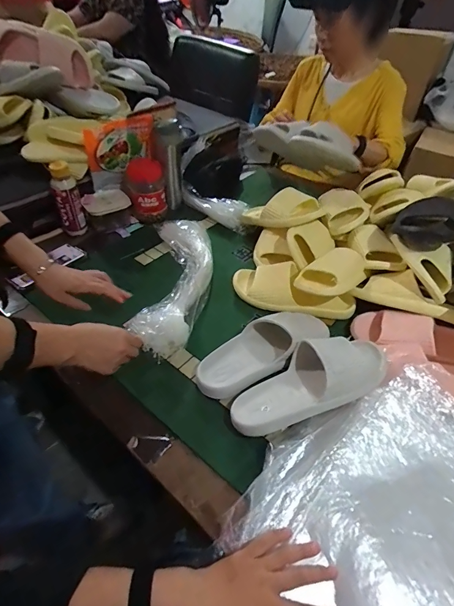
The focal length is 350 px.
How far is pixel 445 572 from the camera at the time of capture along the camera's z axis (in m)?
0.397

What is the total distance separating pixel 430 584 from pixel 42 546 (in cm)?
71.1

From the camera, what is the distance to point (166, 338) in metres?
0.609

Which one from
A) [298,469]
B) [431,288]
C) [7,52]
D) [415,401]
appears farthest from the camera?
[7,52]

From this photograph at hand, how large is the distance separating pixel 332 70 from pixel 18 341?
113.7 centimetres

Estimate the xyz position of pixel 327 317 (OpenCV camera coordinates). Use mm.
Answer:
(200, 30, 701)

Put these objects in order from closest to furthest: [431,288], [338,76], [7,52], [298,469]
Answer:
[298,469] → [431,288] → [7,52] → [338,76]

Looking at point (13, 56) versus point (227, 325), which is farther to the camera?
point (13, 56)

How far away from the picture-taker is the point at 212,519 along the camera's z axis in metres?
0.453

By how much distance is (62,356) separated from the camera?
1.517 ft

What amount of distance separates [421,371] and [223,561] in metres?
0.379

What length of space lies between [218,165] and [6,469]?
884 mm

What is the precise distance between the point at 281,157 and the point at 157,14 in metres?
1.021

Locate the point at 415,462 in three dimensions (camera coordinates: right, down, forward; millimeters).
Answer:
(257, 217, 477)

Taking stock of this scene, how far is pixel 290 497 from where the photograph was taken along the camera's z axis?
0.448 meters

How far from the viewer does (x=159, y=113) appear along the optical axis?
0.886 m

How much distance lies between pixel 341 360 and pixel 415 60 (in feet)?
5.752

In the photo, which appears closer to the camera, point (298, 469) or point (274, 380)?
point (298, 469)

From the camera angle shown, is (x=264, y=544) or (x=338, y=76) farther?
(x=338, y=76)

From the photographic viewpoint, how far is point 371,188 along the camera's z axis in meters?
0.817

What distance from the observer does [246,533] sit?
16.84 inches

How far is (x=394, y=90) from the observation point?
0.973 meters

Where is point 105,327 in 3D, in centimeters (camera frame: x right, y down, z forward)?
(-17.5, 3.6, 50.4)
